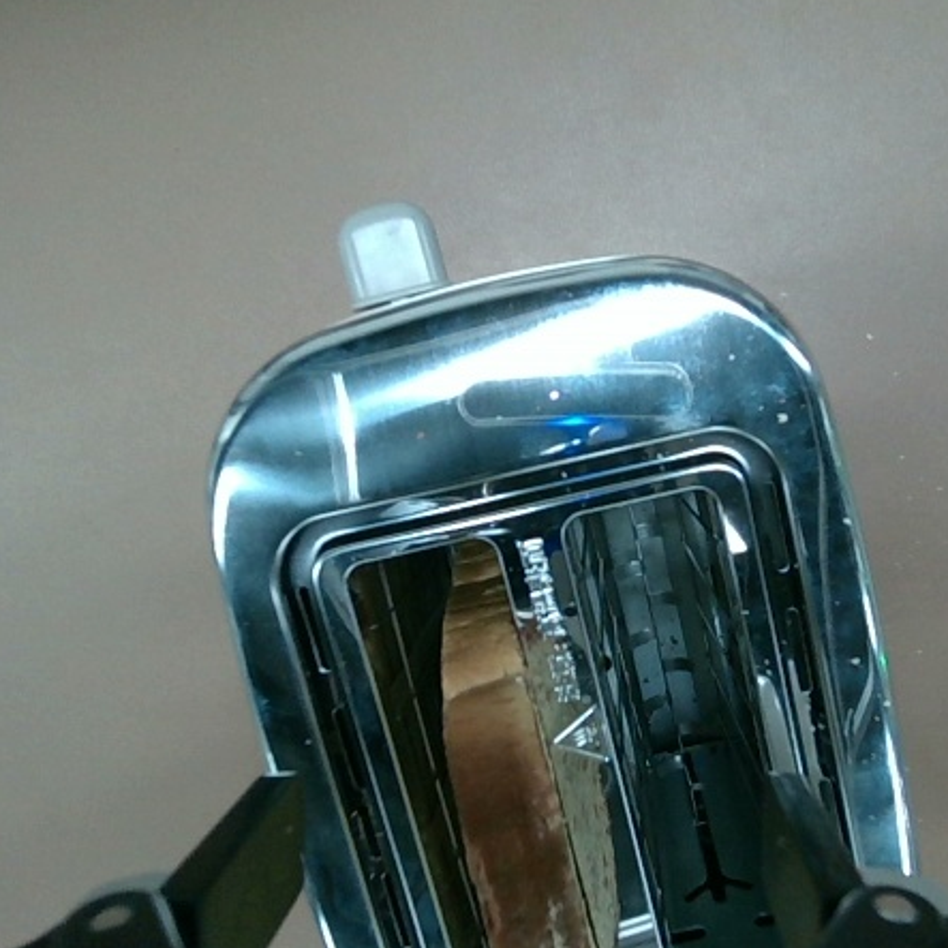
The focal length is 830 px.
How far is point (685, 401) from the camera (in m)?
0.186
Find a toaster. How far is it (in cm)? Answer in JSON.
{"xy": [540, 546], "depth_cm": 19.2}
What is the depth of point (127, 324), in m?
0.362
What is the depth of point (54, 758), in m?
0.392
